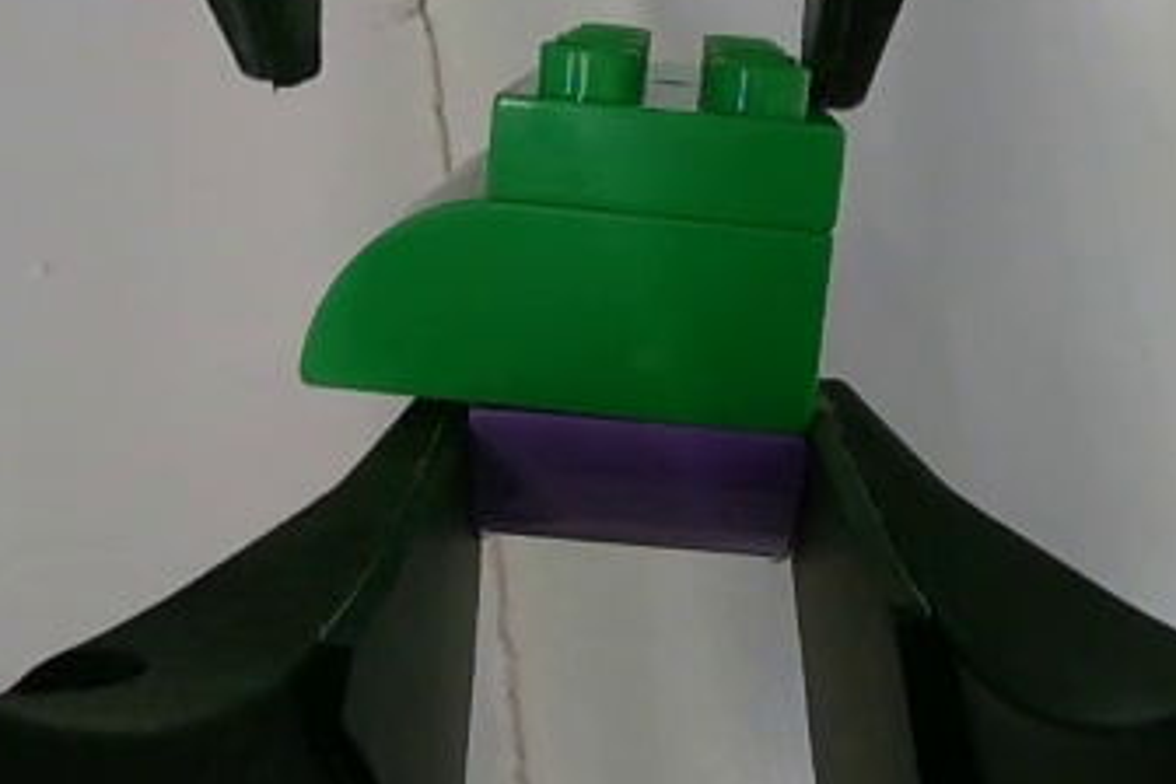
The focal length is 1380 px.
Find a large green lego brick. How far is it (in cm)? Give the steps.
Location: (719, 138)
Opposite edges: (496, 107), (841, 142)
Apparent size = √((841 − 496)² + (142 − 107)²) = 347 px
Real size ≈ 3.0 cm
Distance from the camera = focal length × real size ÷ apparent size = 1380 × 3.0 ÷ 347 = 11.9 cm
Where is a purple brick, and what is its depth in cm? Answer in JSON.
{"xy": [554, 477], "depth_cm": 13.1}
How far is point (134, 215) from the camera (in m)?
0.46
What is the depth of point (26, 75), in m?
0.49
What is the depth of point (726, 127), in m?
0.12
